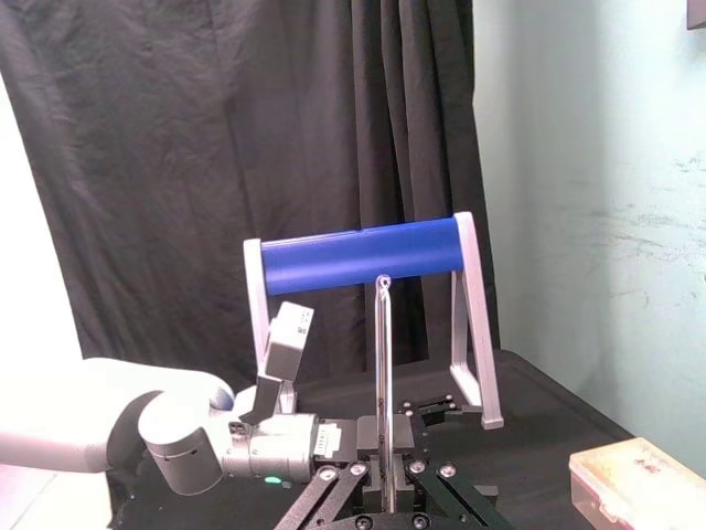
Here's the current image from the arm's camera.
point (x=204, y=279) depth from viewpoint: 1.34m
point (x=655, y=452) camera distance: 0.41m
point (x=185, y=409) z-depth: 0.37m
